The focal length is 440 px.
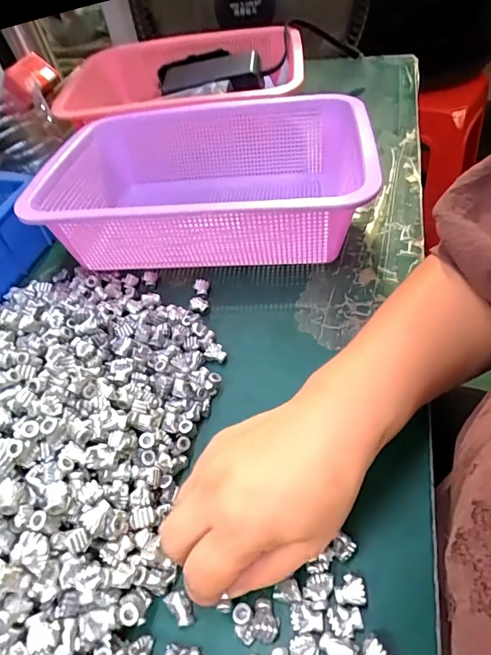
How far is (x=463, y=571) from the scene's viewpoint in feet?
0.60

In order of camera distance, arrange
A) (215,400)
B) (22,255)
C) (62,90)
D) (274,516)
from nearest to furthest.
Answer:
(274,516), (215,400), (22,255), (62,90)

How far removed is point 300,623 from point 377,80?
674 mm

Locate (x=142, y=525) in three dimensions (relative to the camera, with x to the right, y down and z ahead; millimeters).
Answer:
(-59, 113, 252)

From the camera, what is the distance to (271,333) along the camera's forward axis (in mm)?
368

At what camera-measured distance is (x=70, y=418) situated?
275mm

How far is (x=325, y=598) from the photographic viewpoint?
9.19 inches

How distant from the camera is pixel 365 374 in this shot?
9.55 inches

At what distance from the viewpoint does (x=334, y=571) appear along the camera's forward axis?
9.63 inches

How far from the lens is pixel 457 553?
18.8 centimetres

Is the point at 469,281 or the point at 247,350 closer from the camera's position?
the point at 469,281

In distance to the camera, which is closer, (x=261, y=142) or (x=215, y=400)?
(x=215, y=400)

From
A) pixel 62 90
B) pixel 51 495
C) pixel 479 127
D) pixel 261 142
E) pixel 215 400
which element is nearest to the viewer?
pixel 51 495

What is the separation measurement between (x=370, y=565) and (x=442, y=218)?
0.21m

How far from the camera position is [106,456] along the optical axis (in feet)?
0.85

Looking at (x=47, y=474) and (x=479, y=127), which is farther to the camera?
(x=479, y=127)

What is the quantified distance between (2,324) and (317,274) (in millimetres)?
261

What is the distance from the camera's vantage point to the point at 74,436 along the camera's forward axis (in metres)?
0.26

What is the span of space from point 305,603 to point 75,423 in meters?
0.17

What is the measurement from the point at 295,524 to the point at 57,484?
13.5 centimetres

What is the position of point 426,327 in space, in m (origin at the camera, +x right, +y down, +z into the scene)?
(0.103, 0.000, 0.252)

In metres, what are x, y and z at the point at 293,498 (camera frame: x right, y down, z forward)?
(0.022, 0.077, 0.200)

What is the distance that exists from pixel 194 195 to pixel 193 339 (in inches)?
9.42
